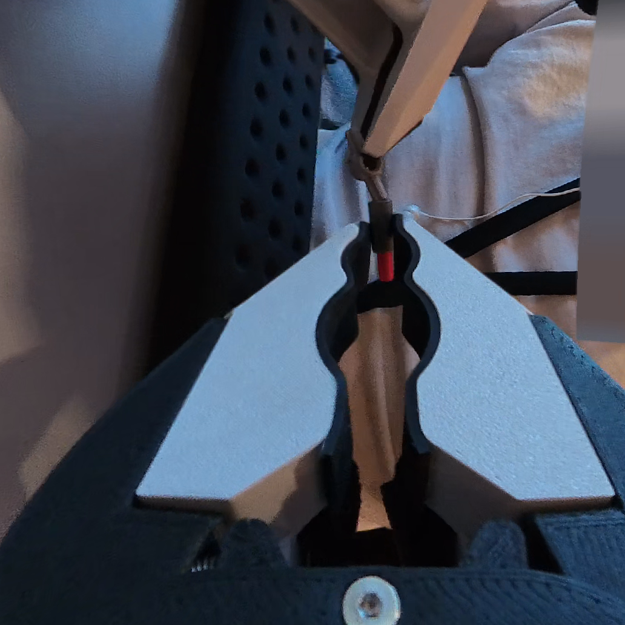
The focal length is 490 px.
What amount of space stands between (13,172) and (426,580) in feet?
0.529

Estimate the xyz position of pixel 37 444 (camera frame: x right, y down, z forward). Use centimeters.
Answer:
(-8.0, 3.8, 16.6)

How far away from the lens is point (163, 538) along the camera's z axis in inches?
2.62

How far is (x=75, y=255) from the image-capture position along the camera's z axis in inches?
6.94

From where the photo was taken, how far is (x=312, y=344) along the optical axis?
9.1 centimetres

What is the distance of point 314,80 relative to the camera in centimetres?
29.5

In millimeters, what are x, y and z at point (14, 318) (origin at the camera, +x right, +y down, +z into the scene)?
(-85, 1, 159)

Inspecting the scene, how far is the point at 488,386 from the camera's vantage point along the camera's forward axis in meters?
0.078

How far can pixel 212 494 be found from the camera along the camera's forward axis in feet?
0.230

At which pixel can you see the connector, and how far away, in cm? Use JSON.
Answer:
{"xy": [366, 170], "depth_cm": 14.0}

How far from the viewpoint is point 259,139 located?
9.35 inches

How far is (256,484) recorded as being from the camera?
0.070m
